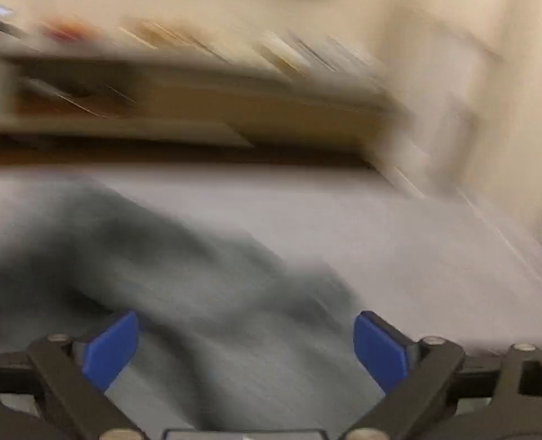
please estimate depth for the point at [250, 20]
Use metres. -> Roughly 1.81 m.
Estimate how far the point at [133, 80] lies from the long low cabinet at pixel [132, 95] in the physical scene. Use metres. -> Roughly 0.06 m.
Tell me the distance from the viewpoint to the point at [450, 0]. Use metres. -> Roughly 1.69 m.
